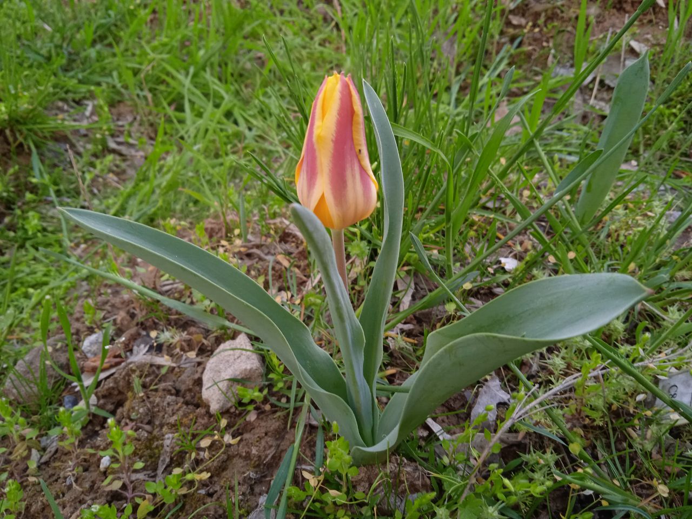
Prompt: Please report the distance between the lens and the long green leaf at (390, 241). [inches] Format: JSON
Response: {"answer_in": 8.8}

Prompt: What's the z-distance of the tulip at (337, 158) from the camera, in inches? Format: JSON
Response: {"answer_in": 8.0}

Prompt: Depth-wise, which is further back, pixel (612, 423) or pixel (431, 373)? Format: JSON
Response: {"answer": "pixel (612, 423)"}

